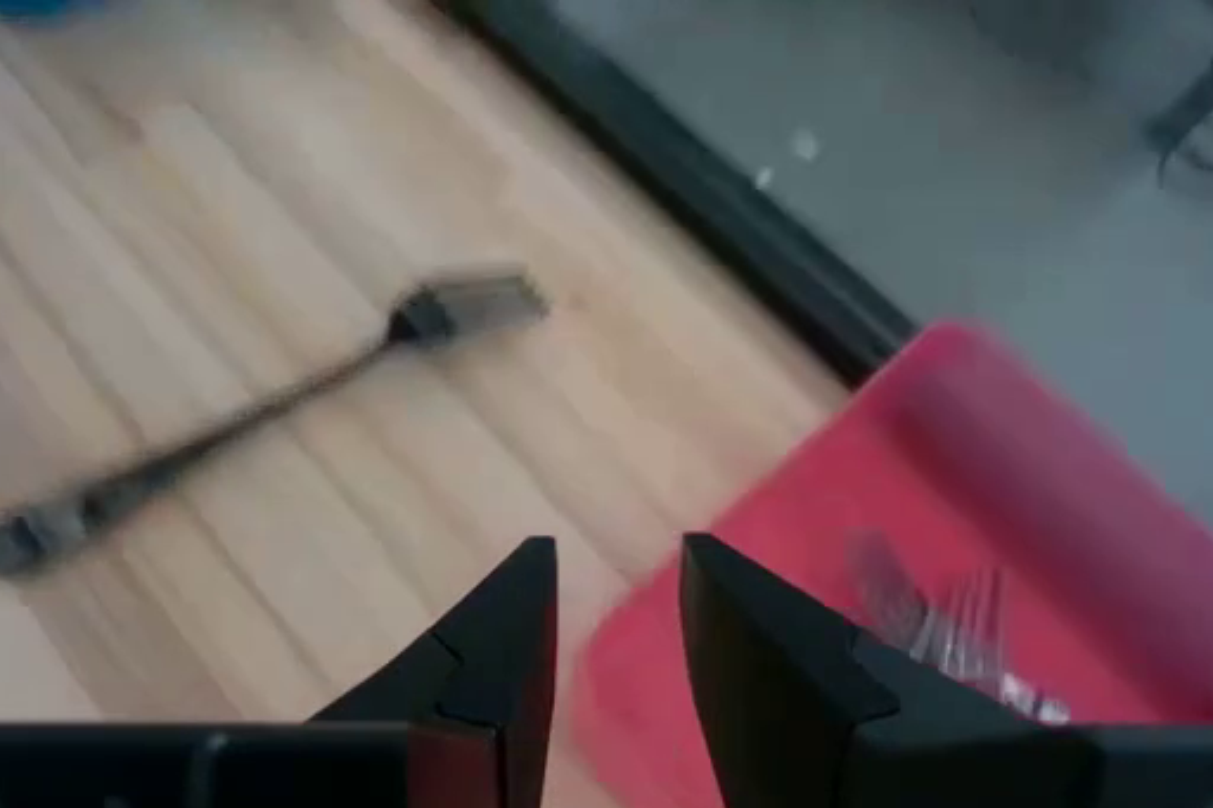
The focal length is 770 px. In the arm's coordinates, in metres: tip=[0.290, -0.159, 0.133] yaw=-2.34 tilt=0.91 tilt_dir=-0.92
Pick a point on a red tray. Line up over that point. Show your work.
Red tray: pixel (1081, 605)
Spot straight below the gripper: (501, 730)
Error right in the image ≈ 0.207 m
Error up in the image ≈ 0.048 m
Image right, in the arm's axes = (cos(yaw), sin(yaw)) = (cos(-2.34), sin(-2.34)) = (-0.696, -0.718)
Image up, in the arm's axes = (-sin(yaw), cos(yaw)) = (0.718, -0.696)
Move = error right × image right + error up × image up = 0.207 × (-0.696, -0.718) + 0.048 × (0.718, -0.696) = (-0.110, -0.182) m
New position = tip + move = (0.290, -0.159) + (-0.110, -0.182) = (0.180, -0.341) m
Distance to move = √((-0.110)² + (-0.182)²) = 0.213 m
Lined up to begin with (within 0.02 m)? 0.213 ≥ 0.02, so no
